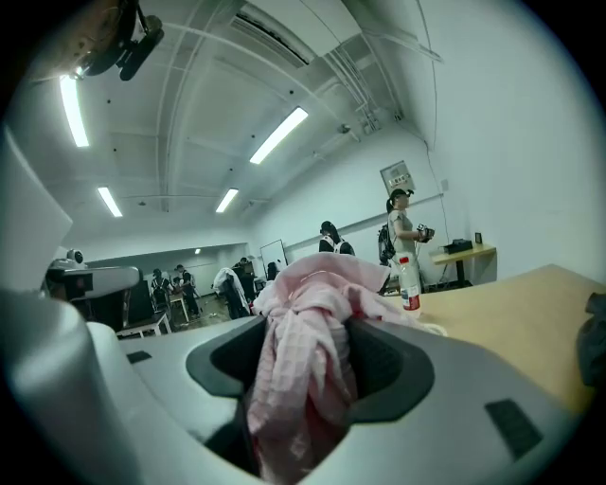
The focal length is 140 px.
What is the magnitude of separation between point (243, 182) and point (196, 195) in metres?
1.383

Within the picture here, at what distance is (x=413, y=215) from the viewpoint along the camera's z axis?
6.706ft

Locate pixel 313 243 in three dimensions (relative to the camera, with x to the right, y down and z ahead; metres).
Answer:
(0.214, -0.017, 3.520)

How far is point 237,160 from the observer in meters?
2.727

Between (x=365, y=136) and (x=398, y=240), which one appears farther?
(x=365, y=136)

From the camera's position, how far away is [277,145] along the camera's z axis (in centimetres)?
248.5

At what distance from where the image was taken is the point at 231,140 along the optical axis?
85.94 inches

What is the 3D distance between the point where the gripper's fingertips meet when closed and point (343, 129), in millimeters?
2691

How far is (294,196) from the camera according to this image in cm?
366.0

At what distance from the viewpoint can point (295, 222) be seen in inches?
147.07

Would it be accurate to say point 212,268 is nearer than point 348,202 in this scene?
No

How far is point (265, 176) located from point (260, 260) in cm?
288.8

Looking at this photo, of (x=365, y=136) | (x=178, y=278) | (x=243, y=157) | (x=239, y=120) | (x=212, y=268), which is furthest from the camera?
(x=212, y=268)

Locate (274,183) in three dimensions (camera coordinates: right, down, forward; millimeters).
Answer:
(-839, -1655, 3638)

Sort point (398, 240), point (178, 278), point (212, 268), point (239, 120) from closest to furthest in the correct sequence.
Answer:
point (398, 240), point (239, 120), point (178, 278), point (212, 268)

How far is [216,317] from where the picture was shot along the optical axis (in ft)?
10.968

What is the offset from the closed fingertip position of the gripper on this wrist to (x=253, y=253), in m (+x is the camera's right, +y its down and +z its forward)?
(-2.011, 0.288, 5.262)

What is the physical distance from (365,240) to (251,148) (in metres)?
2.973

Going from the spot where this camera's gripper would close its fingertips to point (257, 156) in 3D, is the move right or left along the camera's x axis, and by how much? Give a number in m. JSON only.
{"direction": "left", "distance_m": 0.789}

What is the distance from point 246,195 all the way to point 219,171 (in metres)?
1.187

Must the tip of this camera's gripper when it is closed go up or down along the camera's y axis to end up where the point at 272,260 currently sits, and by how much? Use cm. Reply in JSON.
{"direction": "down", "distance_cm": 45.7}

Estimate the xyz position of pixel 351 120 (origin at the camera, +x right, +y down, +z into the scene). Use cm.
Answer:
(83.8, -223.6, 203.8)

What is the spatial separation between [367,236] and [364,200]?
0.705 m

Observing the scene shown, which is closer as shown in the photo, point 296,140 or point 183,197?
point 296,140

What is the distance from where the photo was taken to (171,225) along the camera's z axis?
346.3cm

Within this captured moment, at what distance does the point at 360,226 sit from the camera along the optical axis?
2.746 metres

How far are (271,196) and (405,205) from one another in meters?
3.680
